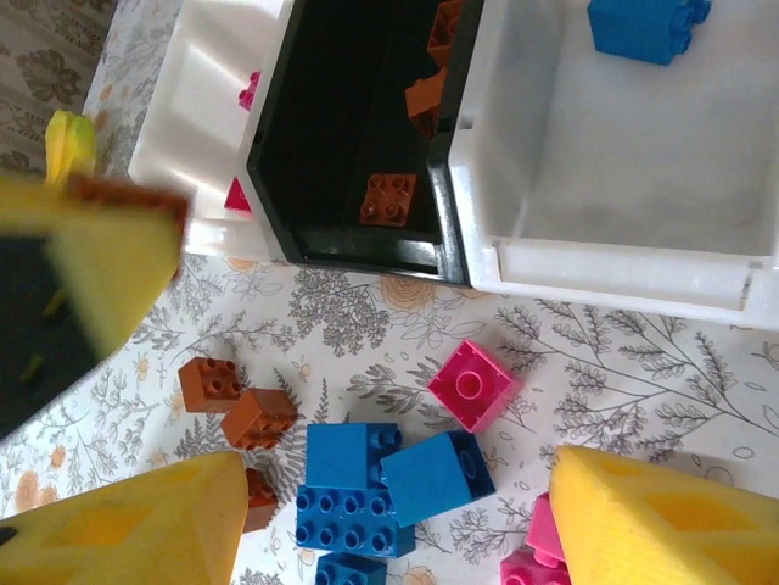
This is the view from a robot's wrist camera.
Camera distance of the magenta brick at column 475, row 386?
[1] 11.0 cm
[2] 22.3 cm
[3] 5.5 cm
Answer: [2] 22.3 cm
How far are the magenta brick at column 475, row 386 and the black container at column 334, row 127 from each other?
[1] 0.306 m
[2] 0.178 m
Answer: [2] 0.178 m
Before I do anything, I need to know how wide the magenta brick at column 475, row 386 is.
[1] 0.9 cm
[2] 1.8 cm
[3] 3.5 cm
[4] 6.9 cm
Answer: [3] 3.5 cm
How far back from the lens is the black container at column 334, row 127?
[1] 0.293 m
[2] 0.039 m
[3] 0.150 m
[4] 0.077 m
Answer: [1] 0.293 m
